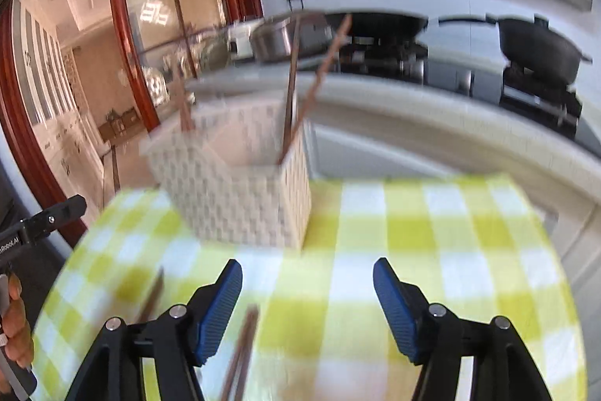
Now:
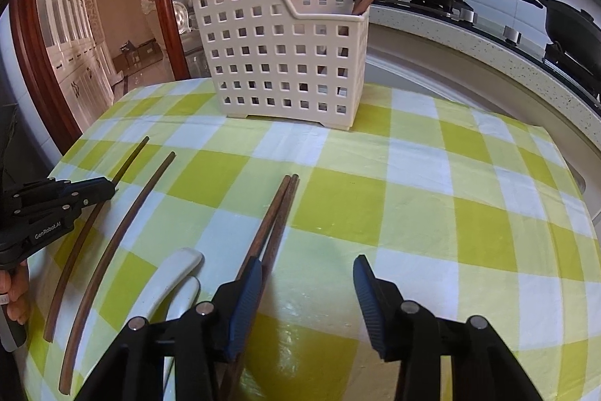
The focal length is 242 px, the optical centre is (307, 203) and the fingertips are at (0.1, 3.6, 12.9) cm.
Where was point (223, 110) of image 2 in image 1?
[197, 235]
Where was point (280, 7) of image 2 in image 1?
[216, 167]
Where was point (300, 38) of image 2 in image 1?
[238, 189]
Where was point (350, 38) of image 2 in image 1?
[277, 185]
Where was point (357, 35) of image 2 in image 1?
[283, 182]
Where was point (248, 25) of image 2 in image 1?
[195, 177]
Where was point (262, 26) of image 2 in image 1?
[207, 178]
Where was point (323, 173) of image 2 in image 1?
[279, 300]
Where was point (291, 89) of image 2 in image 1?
[244, 225]
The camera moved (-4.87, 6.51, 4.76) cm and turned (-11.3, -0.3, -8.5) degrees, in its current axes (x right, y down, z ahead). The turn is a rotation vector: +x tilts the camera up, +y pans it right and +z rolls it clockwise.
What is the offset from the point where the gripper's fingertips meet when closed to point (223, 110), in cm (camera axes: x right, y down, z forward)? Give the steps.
In image 1: (197, 235)
Lens distortion: too large to triangulate
Depth ≈ 23.6 cm
Right of the camera ≈ -9.0 cm
Down from the camera ≈ -9.9 cm
From the fingertips = (right, down, depth) − fingertips = (-9.0, -9.9, 23.6) − (0.1, 3.6, 12.9) = (-9.1, -13.5, 10.7) cm
Would closing now pinch that exact spot? no
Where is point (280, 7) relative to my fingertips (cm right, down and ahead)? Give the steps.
In image 1: (216, 167)
Lens distortion: too large to triangulate
Depth ≈ 13.6 cm
Right of the camera ≈ -2.1 cm
Down from the camera ≈ -14.6 cm
From the fingertips = (right, down, depth) − fingertips = (-2.1, -14.6, 13.6) − (0.1, 3.6, 12.9) = (-2.2, -18.2, 0.7) cm
Would closing now pinch that exact spot? no
